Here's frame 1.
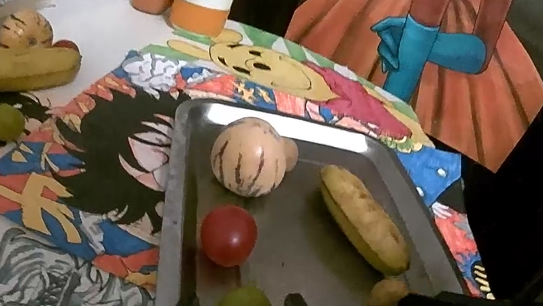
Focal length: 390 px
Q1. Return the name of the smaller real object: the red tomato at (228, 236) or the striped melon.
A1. the red tomato

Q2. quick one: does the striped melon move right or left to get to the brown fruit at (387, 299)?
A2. right

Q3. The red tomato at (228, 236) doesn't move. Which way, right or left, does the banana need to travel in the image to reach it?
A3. left

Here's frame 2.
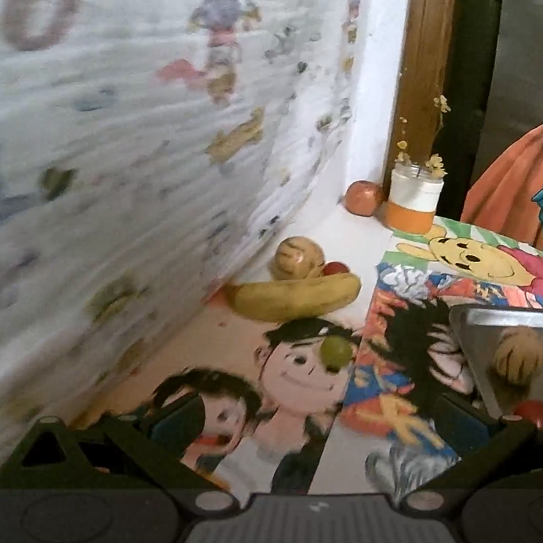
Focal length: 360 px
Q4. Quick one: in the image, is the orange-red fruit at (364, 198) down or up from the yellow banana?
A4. up

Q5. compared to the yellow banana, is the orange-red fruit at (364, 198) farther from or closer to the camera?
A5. farther

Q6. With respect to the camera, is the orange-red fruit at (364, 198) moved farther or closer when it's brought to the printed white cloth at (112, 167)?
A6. closer

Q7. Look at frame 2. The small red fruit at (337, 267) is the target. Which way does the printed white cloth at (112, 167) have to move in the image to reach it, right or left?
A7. right

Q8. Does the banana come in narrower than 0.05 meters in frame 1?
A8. yes

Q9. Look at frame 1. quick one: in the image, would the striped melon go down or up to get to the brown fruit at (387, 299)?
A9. down

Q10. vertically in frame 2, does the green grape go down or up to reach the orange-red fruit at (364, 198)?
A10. up

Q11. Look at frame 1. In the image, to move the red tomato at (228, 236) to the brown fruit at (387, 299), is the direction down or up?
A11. down

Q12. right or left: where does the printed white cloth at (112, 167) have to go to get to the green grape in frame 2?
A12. right

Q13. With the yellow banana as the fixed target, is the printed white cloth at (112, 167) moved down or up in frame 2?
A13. down

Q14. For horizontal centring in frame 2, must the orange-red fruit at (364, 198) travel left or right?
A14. left

